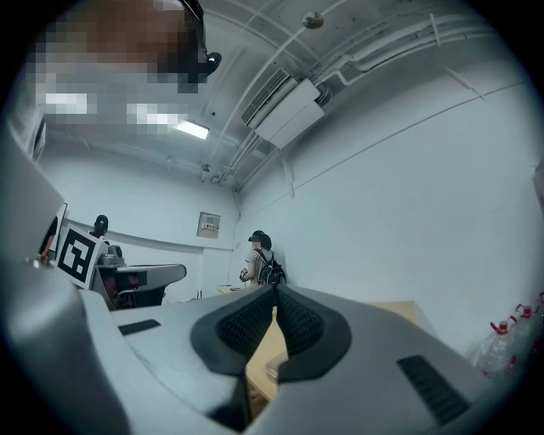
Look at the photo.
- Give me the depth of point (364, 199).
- 1.05 metres
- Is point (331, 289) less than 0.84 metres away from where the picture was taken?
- no
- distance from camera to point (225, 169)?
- 2.69 metres
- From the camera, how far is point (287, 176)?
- 1.95 metres
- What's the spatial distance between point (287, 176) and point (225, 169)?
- 1.56 metres
